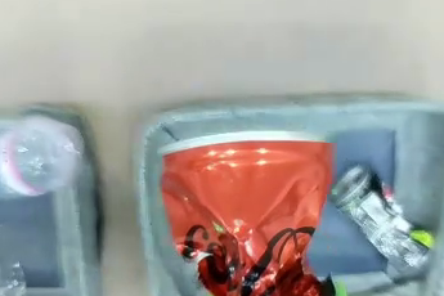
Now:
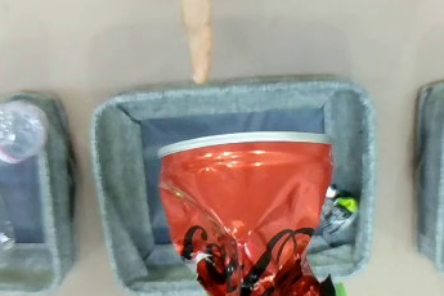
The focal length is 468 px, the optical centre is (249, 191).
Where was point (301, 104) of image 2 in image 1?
[373, 126]
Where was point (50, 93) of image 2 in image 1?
[74, 107]
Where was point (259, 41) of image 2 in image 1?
[326, 53]
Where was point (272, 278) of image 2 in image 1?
moved
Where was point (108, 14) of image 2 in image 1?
[148, 13]
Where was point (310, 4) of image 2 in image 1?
[382, 13]
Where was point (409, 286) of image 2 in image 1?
out of view
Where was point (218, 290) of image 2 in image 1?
on the gripper
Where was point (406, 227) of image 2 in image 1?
out of view
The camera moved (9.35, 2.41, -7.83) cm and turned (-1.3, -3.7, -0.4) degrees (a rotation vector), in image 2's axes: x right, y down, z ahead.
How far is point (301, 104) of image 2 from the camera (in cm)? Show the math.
Same point in image 1: (373, 126)
Lens distortion: small
With the camera's turn undone = (373, 126) rotated by (1.3, 3.7, 0.4) degrees = (407, 115)
Shift in x = 407 - 301 = 106 px
Pixels from centre = 407 - 249 = 158 px
Depth = (focal length * move right - pixels from centre * move ahead) / shift = (468 * 9.35 - 158 * (-7.83)) / 106 = (4375.8 - (-1237.14)) / 106 = 5612.94 / 106 = 53.0 cm
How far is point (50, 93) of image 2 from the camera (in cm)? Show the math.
Same point in image 1: (74, 107)
Lens distortion: too large to triangulate
Depth ~ 51.5 cm
